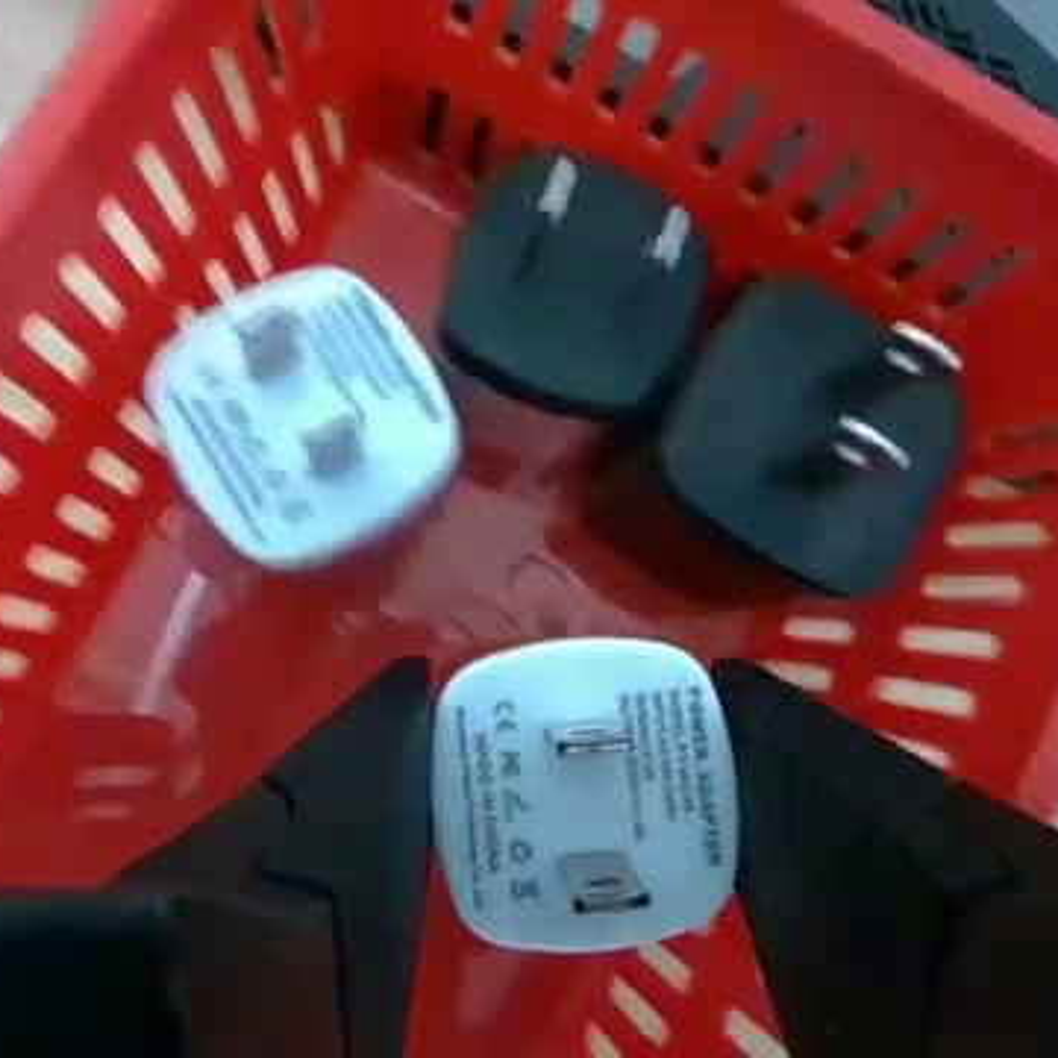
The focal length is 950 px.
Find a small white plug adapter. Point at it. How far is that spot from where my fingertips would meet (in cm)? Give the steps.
Where the fingertips would meet: pixel (571, 697), depth ≈ 10.9 cm
Small white plug adapter: pixel (301, 407), depth ≈ 10.3 cm
Forward = object depth − fingertip depth = 10.3 − 10.9 = -0.6 cm
Right of the fingertips ≈ -3.0 cm
Down from the fingertips ≈ -3.2 cm
Distance = √(forward² + right² + down²) = √((-0.6)² + (-3.0)² + (-3.2)²) = 4.4 cm
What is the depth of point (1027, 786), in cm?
8.6
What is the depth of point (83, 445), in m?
0.110
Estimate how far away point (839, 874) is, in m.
0.074
